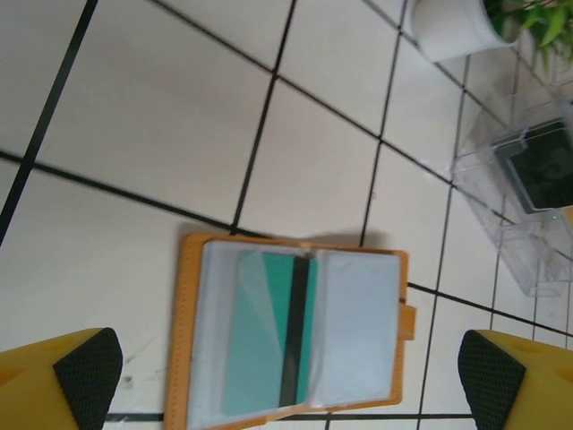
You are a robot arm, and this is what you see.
**Scanning the photo from left to right, which object comes up first: the white tiles located at (162, 99) or the teal credit card located at (260, 332)?
1: the white tiles 2: the teal credit card**
1: the white tiles

**Which of the teal credit card located at (260, 332) or the white tiles located at (162, 99) would come nearer the other if slid rightward in the camera's view?
1: the teal credit card 2: the white tiles**
2: the white tiles

